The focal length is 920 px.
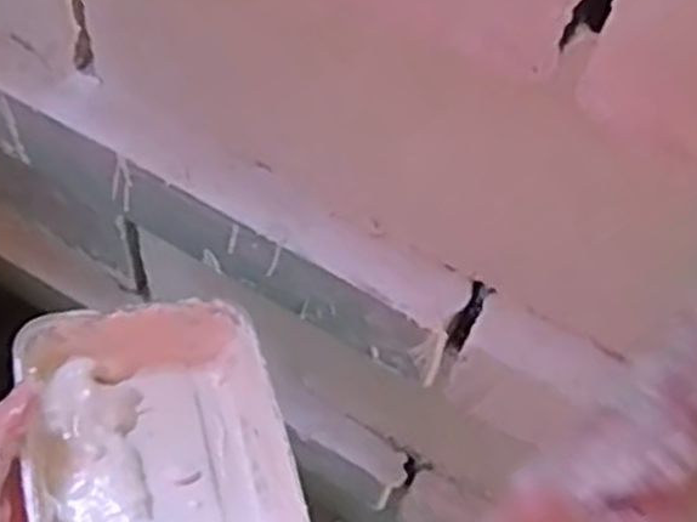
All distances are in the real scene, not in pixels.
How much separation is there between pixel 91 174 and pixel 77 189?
0.033m

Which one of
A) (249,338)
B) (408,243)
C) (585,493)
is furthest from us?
(408,243)

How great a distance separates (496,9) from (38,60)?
37.3 centimetres

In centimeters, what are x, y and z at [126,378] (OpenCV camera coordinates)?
(-11.3, 6.0, 46.0)

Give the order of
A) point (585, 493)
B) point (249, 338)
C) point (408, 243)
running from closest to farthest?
point (585, 493) → point (249, 338) → point (408, 243)

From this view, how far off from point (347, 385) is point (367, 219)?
254 millimetres

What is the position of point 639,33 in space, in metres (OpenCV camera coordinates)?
(0.095, -0.074, 0.312)

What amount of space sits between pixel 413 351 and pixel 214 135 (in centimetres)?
17.8

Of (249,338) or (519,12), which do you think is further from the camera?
(249,338)

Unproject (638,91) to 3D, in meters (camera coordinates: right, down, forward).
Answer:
(0.101, -0.059, 0.330)

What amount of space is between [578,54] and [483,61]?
0.133ft

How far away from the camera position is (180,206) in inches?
22.66

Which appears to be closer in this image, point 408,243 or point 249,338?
point 249,338

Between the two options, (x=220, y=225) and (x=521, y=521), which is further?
(x=220, y=225)

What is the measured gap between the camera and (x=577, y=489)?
1.007 ft

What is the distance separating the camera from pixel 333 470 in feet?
2.616

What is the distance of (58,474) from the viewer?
0.411m

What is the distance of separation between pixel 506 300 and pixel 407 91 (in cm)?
16.2

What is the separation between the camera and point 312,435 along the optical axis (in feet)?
2.557

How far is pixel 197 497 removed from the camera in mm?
432

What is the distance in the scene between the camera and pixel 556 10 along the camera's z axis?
0.320 m

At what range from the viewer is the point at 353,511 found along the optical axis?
101.1cm

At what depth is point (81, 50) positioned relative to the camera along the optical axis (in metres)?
0.591
